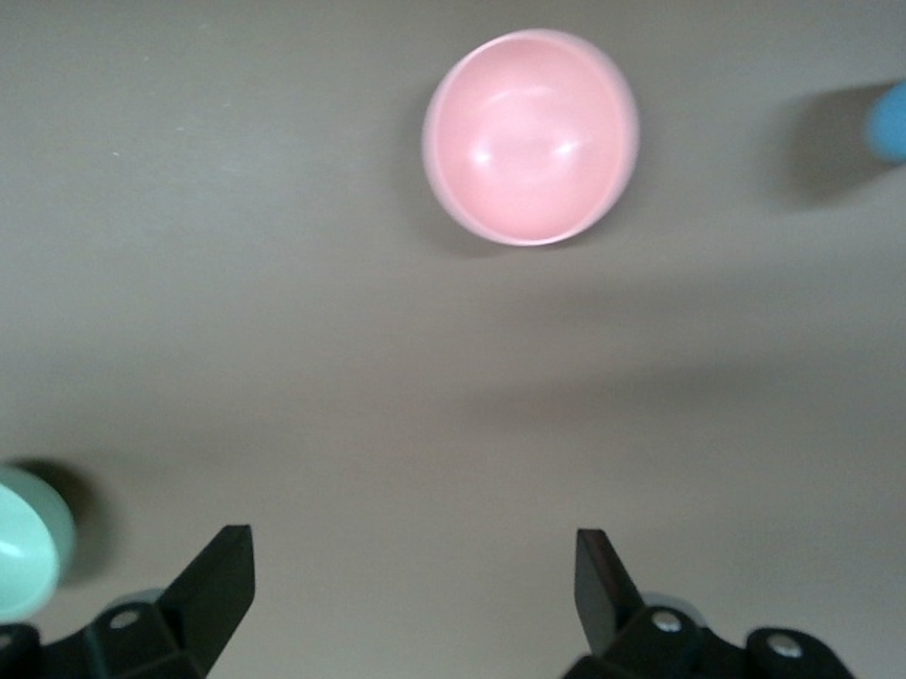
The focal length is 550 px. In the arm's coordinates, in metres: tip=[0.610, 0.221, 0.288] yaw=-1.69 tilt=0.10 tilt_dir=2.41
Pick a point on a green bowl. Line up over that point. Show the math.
Green bowl: at (36, 517)
Where the gripper would land: (459, 345)
Gap right in the picture ≈ -0.346 m
Gap up in the picture ≈ -0.131 m
Picture right, in the arm's axes = (cos(yaw), sin(yaw)) = (cos(-1.69), sin(-1.69)) = (-0.119, -0.993)
Picture up, in the arm's axes = (-sin(yaw), cos(yaw)) = (0.993, -0.119)
Move = gap right × picture right + gap up × picture up = -0.346 × (-0.119, -0.993) + (-0.131) × (0.993, -0.119) = (-0.089, 0.359) m
Goal = tip + move = (0.610, 0.221) + (-0.089, 0.359) = (0.521, 0.580) m
Distance to move = √((-0.089)² + 0.359²) = 0.370 m
Lined up to begin with (within 0.02 m)? 0.370 ≥ 0.02, so no
